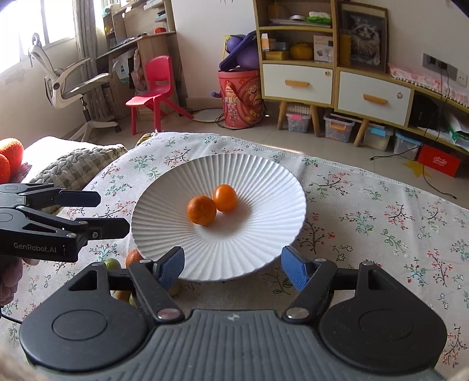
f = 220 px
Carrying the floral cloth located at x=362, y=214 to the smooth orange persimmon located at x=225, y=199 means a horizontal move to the left in the frame.
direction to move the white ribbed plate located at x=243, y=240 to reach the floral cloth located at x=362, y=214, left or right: right
